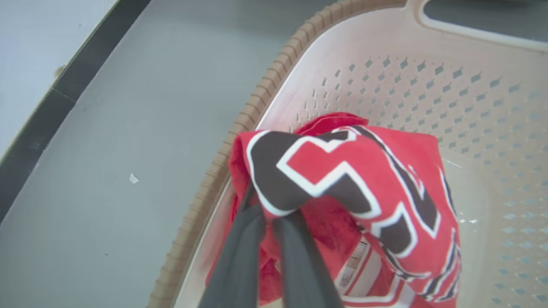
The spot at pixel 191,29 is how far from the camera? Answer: 0.436 m.
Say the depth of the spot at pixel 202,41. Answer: 0.417 m.
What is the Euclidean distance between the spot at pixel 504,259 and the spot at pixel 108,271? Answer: 0.443 m.
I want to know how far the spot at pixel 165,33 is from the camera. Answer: 0.445 m.
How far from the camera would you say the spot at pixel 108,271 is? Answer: 0.279 m.
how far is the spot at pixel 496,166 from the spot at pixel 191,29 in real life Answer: 0.524 m.
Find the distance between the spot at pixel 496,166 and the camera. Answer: 0.181 m.
